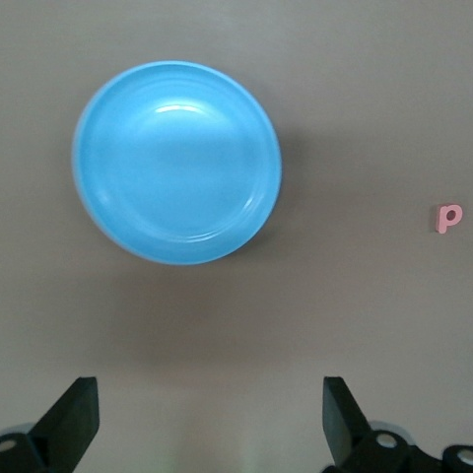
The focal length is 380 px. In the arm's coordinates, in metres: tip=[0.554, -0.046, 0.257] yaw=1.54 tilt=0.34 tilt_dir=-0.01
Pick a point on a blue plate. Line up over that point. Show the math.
Blue plate: pixel (176, 157)
Spot straight below the gripper: (223, 197)
Error right in the picture: about -0.045 m
Error up in the picture: about 0.043 m
Picture right, in the arm's axes = (cos(yaw), sin(yaw)) = (cos(1.54), sin(1.54)) = (0.031, 1.000)
Picture up, in the arm's axes = (-sin(yaw), cos(yaw)) = (-1.000, 0.031)
Move = error right * picture right + error up * picture up = -0.045 * (0.031, 1.000) + 0.043 * (-1.000, 0.031) = (-0.044, -0.044) m
Target = tip + move = (0.554, -0.046) + (-0.044, -0.044) = (0.510, -0.090) m
Distance to move = sqrt((-0.044)^2 + (-0.044)^2) = 0.062 m
Already lined up (within 0.02 m)? 0.062 >= 0.02, so no
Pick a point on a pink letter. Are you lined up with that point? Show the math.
Pink letter: pixel (450, 214)
Spot straight below the gripper: (223, 197)
Error right in the picture: about 0.248 m
Error up in the picture: about -0.026 m
Picture right, in the arm's axes = (cos(yaw), sin(yaw)) = (cos(1.54), sin(1.54)) = (0.031, 1.000)
Picture up, in the arm's axes = (-sin(yaw), cos(yaw)) = (-1.000, 0.031)
Move = error right * picture right + error up * picture up = 0.248 * (0.031, 1.000) + (-0.026) * (-1.000, 0.031) = (0.034, 0.247) m
Target = tip + move = (0.554, -0.046) + (0.034, 0.247) = (0.588, 0.201) m
Distance to move = sqrt(0.034^2 + 0.247^2) = 0.249 m
Lined up (within 0.02 m)? 0.249 >= 0.02, so no
